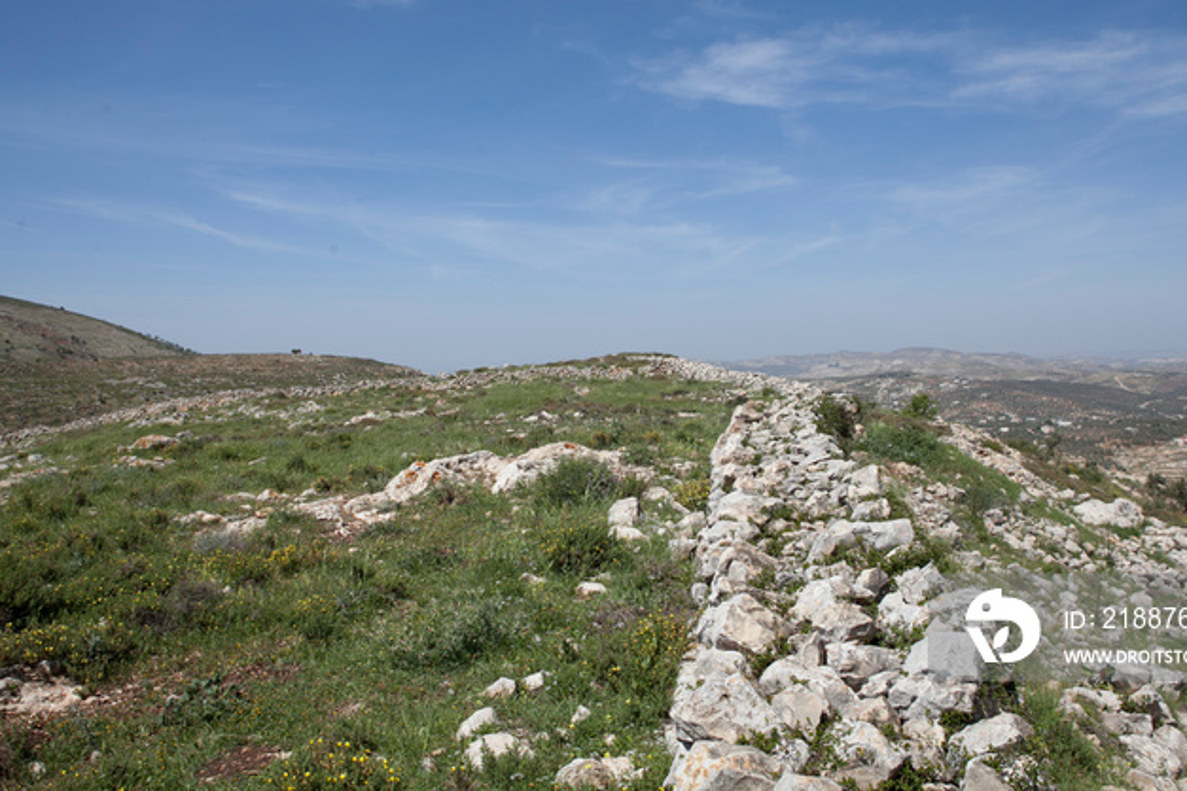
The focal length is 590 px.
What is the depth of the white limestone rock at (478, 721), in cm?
522.3
